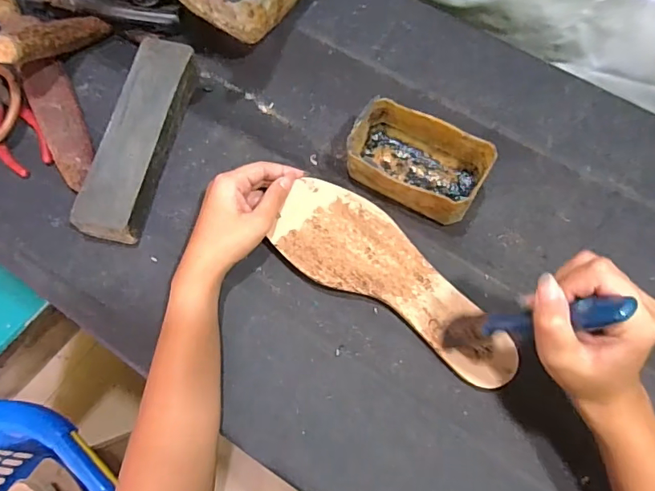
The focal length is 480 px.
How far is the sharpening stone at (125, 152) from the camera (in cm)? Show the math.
Endpoints: (174, 41), (100, 239)
Actual size ~ 19.4 cm
Size in pixels = sqrt((174 - 100)**2 + (239 - 41)**2) = 211 px
Distance from the camera = focal length * actual size / size in pixels = 480 * 19.4 / 211 = 44.1 cm
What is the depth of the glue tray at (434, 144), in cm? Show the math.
Endpoints: (352, 126), (479, 190)
Actual size ~ 13.4 cm
Size in pixels = sqrt((479 - 352)**2 + (190 - 126)**2) = 142 px
Distance from the camera = focal length * actual size / size in pixels = 480 * 13.4 / 142 = 45.3 cm
